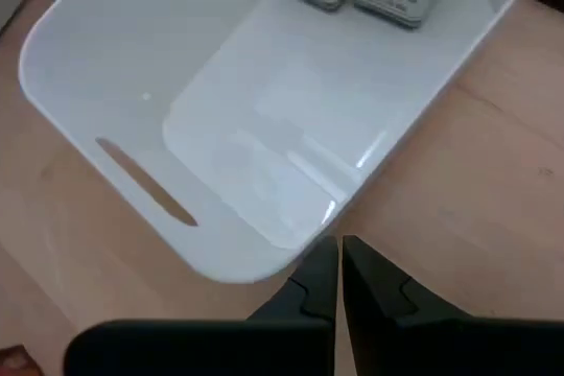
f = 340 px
How far are the fingers' ends from the white tray located at column 258, row 97, in meters?
Answer:
0.118
